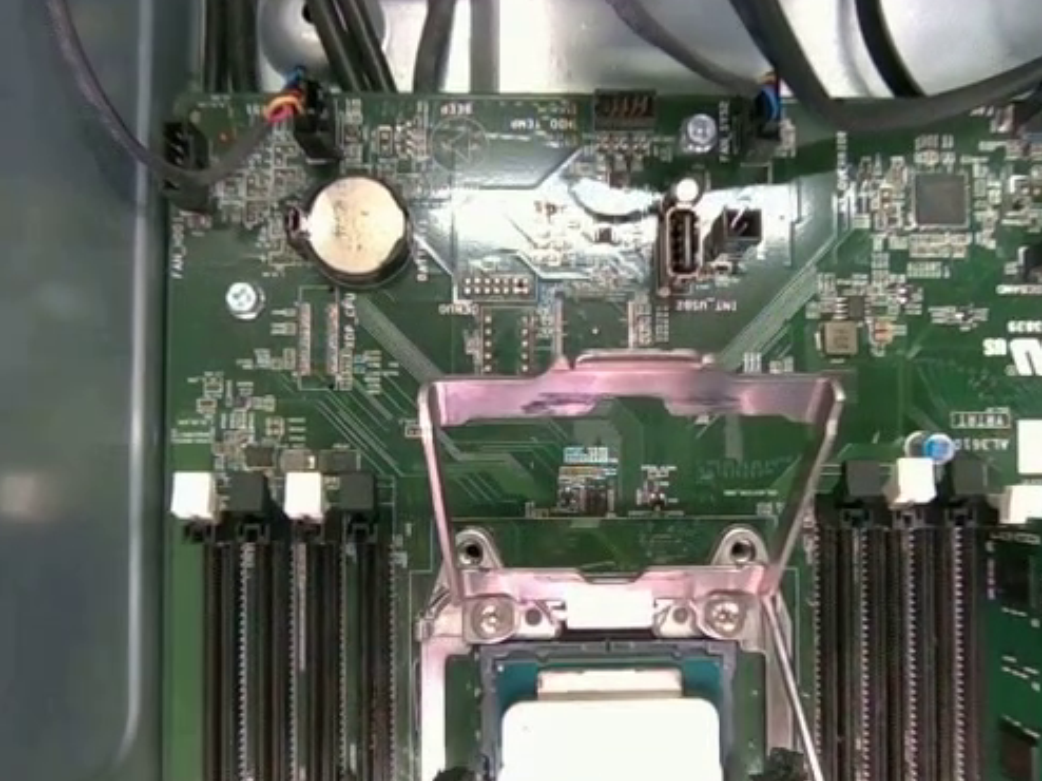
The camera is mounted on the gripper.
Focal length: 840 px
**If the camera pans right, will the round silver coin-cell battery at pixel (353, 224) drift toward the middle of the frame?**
No

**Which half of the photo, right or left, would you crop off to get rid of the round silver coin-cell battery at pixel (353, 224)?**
Left

